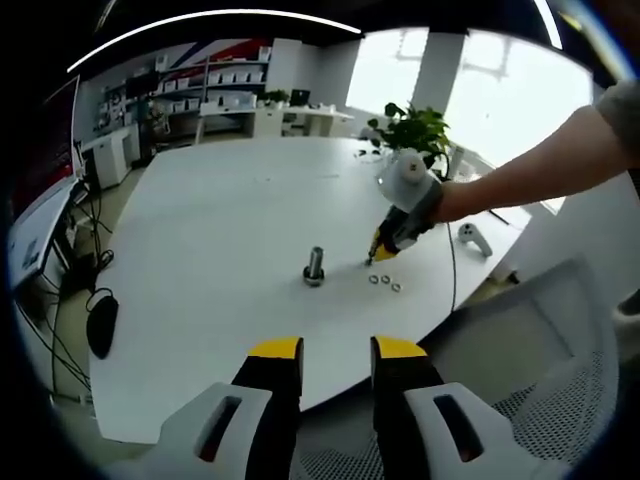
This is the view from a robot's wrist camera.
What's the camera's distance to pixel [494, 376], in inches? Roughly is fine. Somewhere near 7in.
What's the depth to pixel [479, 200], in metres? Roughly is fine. I'd estimate 0.24m.
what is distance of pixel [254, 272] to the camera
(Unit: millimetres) 339mm, roughly.
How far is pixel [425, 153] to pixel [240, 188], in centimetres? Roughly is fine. I get 86cm.
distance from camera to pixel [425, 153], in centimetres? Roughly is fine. Its depth is about 91cm.
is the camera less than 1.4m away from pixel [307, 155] Yep
